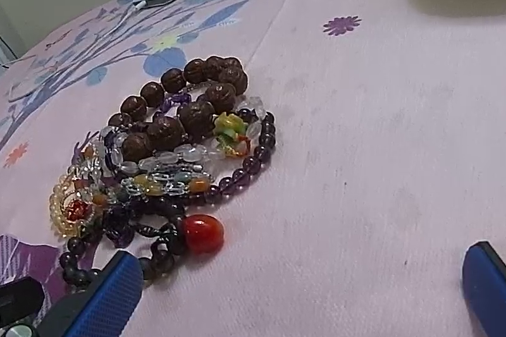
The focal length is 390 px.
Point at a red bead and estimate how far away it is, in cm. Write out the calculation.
Location: (203, 232)
Endpoints: (203, 214), (203, 253)
Size in the image = 253 - 214 = 39 px
Actual size ~ 1.5 cm
Distance = focal length * actual size / size in the image = 390 * 1.5 / 39 = 15.0 cm
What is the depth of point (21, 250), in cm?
18.8
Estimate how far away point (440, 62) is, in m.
0.188
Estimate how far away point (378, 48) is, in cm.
21.4
